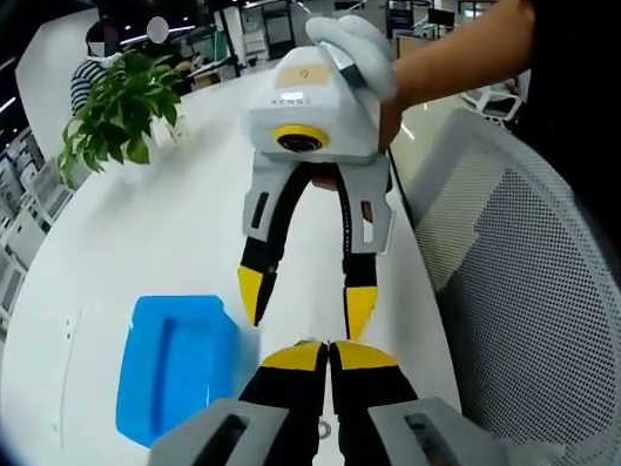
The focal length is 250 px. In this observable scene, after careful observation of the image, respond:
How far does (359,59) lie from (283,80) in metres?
0.036

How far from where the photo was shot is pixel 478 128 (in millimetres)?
219

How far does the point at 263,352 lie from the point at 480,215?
28.2 centimetres

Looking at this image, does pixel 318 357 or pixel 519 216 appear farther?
pixel 519 216

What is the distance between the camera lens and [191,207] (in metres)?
0.424

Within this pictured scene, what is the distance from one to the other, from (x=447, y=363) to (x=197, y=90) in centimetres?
189.2

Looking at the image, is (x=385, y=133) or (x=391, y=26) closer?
(x=385, y=133)

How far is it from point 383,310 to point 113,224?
0.585 metres

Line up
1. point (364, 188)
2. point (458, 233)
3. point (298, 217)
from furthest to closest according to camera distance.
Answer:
point (298, 217)
point (458, 233)
point (364, 188)

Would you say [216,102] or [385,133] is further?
[216,102]

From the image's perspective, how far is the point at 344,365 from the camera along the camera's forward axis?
8.4 cm

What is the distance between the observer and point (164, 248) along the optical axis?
362 millimetres

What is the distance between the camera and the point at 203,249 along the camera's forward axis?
34.5 cm

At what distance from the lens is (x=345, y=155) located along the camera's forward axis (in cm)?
13.9

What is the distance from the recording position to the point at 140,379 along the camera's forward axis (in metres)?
0.190

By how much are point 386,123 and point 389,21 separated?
5995mm

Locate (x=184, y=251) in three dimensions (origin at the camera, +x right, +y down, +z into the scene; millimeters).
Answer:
(-195, 29, 348)

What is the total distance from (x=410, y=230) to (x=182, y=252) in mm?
334

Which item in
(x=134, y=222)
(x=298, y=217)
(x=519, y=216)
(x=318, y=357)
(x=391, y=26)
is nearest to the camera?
(x=318, y=357)

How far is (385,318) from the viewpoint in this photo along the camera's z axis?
23.7cm

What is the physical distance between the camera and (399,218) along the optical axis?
325 millimetres

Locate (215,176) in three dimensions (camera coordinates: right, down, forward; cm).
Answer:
(-20.0, -11.6, 48.2)

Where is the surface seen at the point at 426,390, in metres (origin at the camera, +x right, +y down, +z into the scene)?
(0.105, 0.147, 0.177)
